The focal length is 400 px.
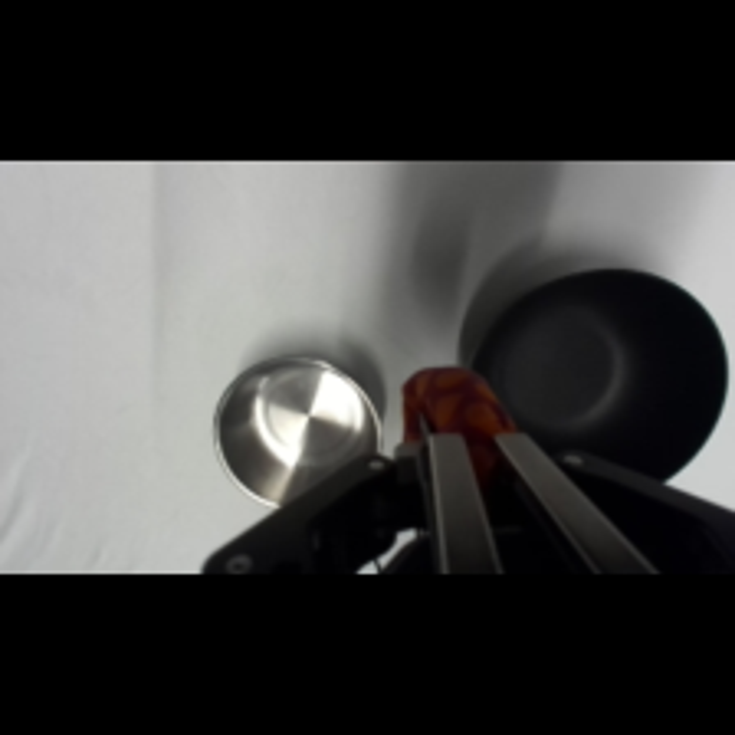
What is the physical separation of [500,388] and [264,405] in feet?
0.667

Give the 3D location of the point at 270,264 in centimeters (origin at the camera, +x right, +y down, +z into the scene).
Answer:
(-8.0, -8.8, 32.2)

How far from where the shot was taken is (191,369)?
348mm

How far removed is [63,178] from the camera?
31.4cm

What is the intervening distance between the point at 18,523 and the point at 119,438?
0.153 metres

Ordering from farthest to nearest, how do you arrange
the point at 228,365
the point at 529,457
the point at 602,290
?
the point at 228,365 > the point at 602,290 > the point at 529,457

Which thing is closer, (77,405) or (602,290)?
(602,290)

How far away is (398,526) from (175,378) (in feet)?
0.977

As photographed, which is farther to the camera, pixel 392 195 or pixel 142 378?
pixel 142 378

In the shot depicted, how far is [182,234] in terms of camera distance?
32.0cm

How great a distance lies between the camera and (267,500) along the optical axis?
1.084ft

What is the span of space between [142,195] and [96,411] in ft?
0.643

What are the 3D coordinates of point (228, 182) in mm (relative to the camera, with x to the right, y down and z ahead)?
(-109, -148, 308)

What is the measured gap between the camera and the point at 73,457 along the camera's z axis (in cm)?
37.5

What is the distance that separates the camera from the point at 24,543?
1.319 feet

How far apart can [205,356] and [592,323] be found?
321 mm

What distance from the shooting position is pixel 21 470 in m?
0.381

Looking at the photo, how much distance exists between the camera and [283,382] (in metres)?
0.345

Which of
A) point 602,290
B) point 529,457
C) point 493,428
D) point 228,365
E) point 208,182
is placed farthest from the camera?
point 228,365

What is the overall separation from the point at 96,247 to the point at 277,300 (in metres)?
0.154

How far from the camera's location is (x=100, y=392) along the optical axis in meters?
0.357

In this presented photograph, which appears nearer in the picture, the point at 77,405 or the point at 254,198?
the point at 254,198

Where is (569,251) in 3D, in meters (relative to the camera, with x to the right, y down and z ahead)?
(0.155, -0.094, 0.308)
